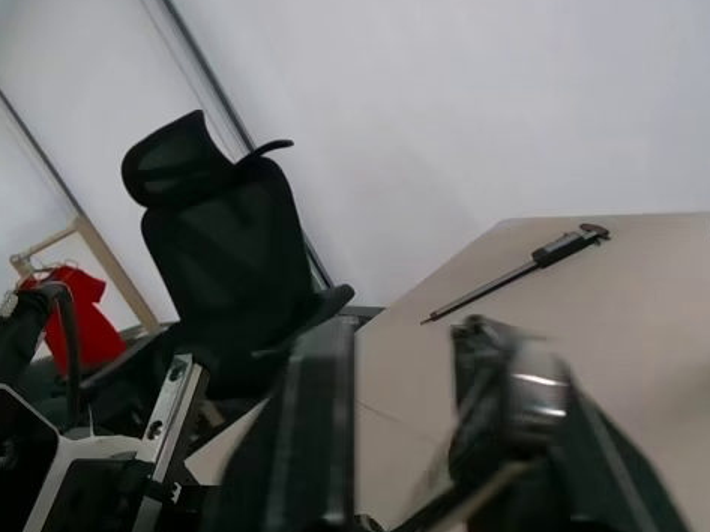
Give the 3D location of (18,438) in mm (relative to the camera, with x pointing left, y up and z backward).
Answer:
(88, -45, -152)

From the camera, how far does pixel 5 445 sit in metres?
0.15

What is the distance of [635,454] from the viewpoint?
70mm

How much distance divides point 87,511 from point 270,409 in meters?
0.12

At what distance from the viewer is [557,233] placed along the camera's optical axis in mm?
741

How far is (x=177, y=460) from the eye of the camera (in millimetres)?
186

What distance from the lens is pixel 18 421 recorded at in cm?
15.2

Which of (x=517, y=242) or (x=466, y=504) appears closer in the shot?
(x=466, y=504)

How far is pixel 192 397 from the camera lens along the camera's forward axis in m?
0.20

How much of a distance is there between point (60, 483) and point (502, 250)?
2.233 feet

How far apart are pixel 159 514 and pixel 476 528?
5.13 inches

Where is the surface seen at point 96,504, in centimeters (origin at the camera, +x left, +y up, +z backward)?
(7.4, -6.8, -16.6)

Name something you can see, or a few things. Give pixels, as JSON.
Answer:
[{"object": "black office chair", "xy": [227, 250]}]

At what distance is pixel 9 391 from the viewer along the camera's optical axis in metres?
0.15

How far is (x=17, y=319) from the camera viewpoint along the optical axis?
0.607ft

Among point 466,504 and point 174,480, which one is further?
point 174,480

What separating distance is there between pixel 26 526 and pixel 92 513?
0.02m

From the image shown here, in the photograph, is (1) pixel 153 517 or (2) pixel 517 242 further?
(2) pixel 517 242
